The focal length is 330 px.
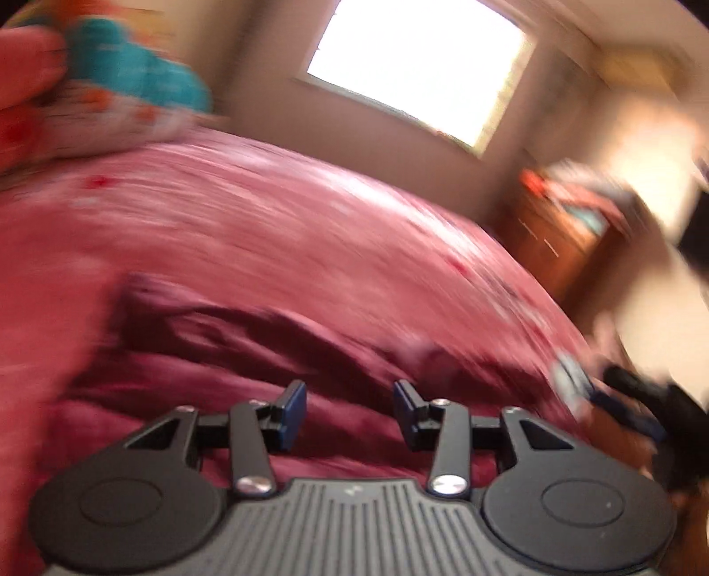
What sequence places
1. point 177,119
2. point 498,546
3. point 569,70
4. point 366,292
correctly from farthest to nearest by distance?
point 569,70, point 177,119, point 366,292, point 498,546

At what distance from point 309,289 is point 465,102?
8.113 feet

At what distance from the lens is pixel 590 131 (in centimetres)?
183.9

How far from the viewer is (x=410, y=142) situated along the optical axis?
7.291 feet

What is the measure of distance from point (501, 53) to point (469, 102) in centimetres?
56.1

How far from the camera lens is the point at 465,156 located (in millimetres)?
2263

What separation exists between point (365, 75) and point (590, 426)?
252.4cm

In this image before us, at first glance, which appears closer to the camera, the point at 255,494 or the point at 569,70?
the point at 255,494

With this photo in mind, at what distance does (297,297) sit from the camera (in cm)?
43.4

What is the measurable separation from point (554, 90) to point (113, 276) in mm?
2913

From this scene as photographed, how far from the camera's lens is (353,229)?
2.363ft

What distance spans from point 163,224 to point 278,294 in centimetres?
23.2

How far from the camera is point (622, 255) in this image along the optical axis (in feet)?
4.824

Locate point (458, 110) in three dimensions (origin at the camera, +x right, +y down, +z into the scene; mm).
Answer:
(824, -1551, 2143)

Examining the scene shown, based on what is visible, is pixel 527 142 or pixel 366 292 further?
pixel 527 142

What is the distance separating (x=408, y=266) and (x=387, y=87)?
2103 millimetres

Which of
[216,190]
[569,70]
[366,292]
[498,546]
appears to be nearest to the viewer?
[498,546]

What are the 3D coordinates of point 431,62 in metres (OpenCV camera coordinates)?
(0.602, -1.878, 1.945)

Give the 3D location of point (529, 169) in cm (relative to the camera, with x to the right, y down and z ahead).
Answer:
(141.8, -113.7, 221.1)

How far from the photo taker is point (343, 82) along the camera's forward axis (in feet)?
6.663

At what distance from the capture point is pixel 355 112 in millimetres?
2095

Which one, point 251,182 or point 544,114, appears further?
point 544,114

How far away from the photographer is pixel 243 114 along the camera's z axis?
204.6 centimetres
